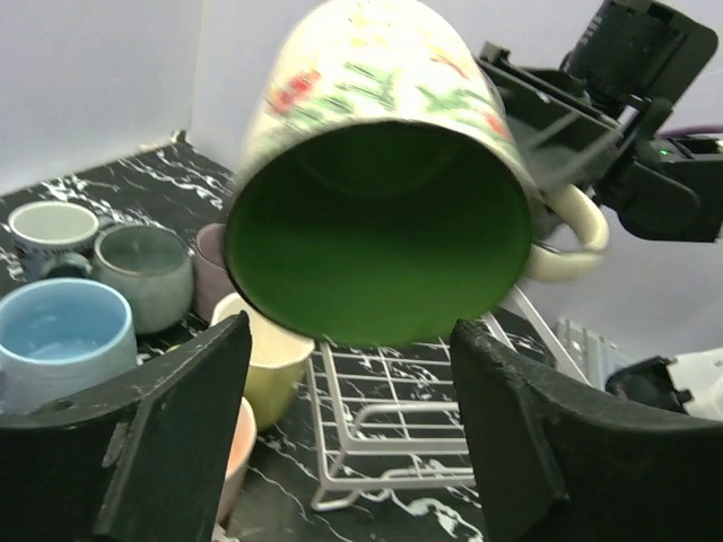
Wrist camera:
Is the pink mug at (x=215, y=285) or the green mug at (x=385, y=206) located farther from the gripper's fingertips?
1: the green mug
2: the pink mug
2: the pink mug
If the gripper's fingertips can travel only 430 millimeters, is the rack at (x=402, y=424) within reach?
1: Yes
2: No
1: Yes
